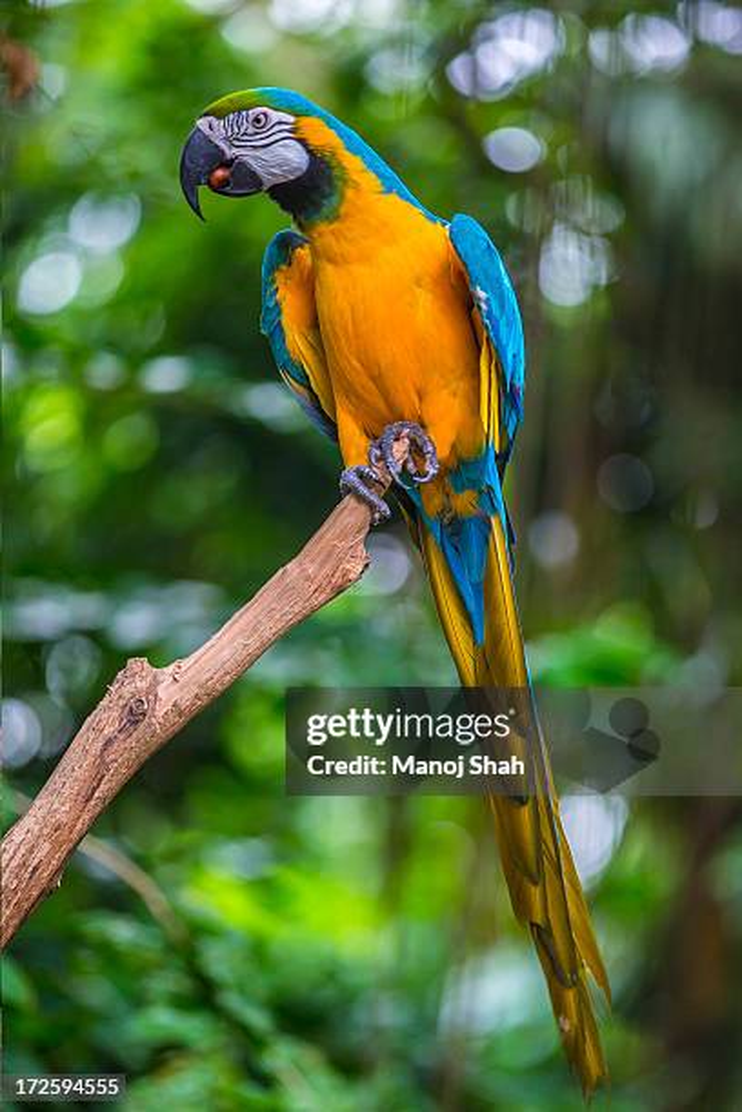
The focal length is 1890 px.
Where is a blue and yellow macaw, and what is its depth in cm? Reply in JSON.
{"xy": [428, 395], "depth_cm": 149.4}
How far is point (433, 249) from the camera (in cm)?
147.0
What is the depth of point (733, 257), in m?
1.938
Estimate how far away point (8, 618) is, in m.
1.711
